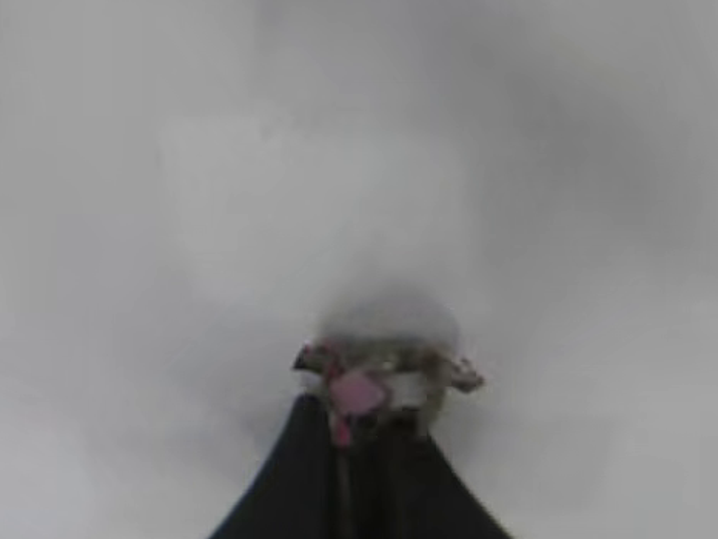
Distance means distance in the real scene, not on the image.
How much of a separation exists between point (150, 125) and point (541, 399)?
2.93 inches

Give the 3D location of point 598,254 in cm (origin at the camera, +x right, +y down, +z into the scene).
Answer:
(3.5, -0.2, 11.0)

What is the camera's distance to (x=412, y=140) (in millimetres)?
101

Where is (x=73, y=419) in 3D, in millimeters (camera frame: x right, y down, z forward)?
(-47, 25, 126)

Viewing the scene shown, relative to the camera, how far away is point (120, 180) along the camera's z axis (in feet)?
0.339

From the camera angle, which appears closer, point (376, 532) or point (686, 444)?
point (376, 532)

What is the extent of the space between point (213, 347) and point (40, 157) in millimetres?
38

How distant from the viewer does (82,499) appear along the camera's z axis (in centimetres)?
13.5

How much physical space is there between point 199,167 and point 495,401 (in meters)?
0.061

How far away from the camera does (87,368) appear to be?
0.394ft

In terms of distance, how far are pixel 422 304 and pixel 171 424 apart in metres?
0.047

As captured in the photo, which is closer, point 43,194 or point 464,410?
point 43,194

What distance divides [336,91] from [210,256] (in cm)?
3.1

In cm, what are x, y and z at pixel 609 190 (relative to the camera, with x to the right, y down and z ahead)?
(3.5, -1.1, 10.5)

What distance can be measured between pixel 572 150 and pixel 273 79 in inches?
1.61

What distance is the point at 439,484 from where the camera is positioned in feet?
0.292

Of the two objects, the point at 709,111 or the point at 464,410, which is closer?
the point at 709,111

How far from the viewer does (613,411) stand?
0.413 ft

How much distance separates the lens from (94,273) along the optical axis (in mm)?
111

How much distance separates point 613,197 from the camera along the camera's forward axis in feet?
0.346

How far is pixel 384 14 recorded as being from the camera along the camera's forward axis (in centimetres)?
9.2
